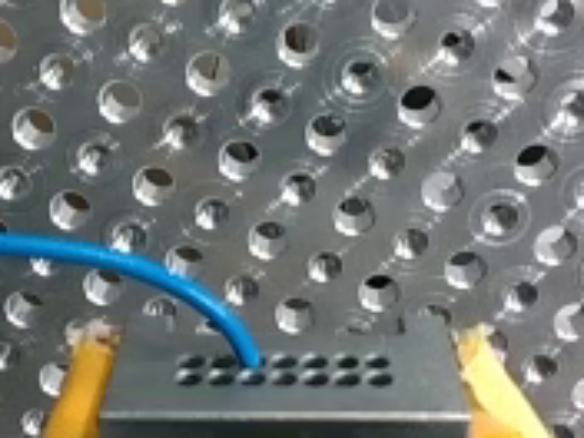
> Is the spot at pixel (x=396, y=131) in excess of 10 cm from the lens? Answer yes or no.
Yes.
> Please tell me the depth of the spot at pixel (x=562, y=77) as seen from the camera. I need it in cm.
About 20.8 cm.
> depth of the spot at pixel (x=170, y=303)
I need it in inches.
Somewhere near 9.1 in.
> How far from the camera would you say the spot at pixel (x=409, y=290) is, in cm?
I'd estimate 22.8 cm.
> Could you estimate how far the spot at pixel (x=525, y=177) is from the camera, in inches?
Around 8.5 in.
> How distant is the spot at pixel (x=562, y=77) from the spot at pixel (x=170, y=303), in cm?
Around 10.0 cm, point to point.
